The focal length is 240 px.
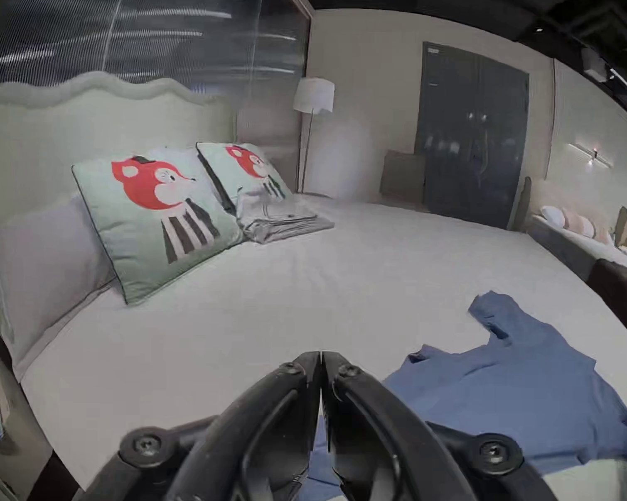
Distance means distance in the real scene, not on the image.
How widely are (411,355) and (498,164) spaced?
9.884 feet

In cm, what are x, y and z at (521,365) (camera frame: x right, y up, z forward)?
(37.3, -20.9, 28.0)

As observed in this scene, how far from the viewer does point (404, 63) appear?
2.041 meters

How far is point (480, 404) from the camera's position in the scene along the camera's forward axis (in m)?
0.236

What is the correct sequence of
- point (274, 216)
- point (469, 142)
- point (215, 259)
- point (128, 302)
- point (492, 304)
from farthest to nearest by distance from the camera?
point (469, 142) > point (274, 216) > point (215, 259) > point (492, 304) > point (128, 302)

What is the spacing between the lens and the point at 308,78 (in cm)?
175.0

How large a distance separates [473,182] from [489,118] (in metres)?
0.839

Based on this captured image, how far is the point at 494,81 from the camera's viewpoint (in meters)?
1.757

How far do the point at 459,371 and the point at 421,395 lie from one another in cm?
8.8

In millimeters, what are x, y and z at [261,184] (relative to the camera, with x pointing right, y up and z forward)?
(-220, 282, 965)

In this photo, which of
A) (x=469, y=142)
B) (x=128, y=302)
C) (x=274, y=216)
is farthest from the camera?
(x=469, y=142)

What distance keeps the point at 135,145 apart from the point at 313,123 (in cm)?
231.6

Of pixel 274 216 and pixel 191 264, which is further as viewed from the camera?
pixel 274 216

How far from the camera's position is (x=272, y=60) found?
5.509ft

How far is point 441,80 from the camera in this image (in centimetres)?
199.5

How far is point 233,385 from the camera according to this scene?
11.11 inches

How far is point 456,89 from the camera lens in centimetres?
197.8

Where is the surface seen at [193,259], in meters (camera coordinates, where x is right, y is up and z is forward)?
(-0.297, -0.020, 0.537)

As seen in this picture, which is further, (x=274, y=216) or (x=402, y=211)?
(x=402, y=211)

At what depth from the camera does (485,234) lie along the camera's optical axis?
987 mm

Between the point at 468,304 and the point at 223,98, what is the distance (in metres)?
1.592

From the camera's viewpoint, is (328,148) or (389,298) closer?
(389,298)

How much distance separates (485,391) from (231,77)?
189.9 centimetres
